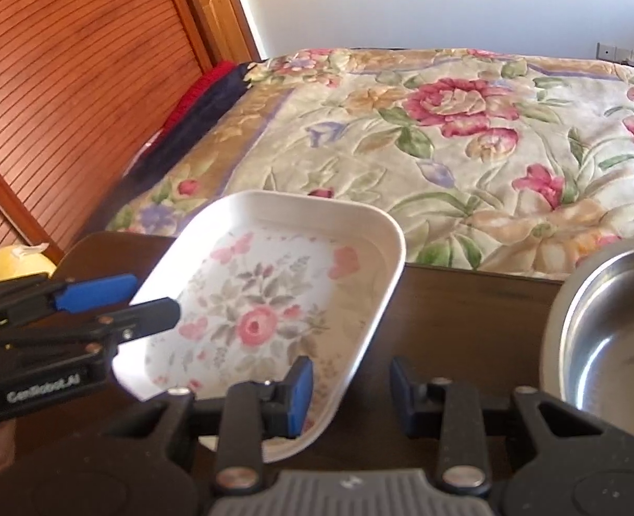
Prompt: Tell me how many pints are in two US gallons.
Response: There are 16 pints in two US gallons.

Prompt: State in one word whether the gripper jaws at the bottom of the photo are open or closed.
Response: Open

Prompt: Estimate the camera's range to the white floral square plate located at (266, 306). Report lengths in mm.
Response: around 191 millimetres

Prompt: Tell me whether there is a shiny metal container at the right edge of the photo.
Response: Yes, there is.

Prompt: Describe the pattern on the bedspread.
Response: It has large pink, peach and purple flowers with green leaves on a cream background.

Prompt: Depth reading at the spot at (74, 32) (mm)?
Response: around 628 millimetres

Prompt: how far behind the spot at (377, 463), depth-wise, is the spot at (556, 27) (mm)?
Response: around 1103 millimetres

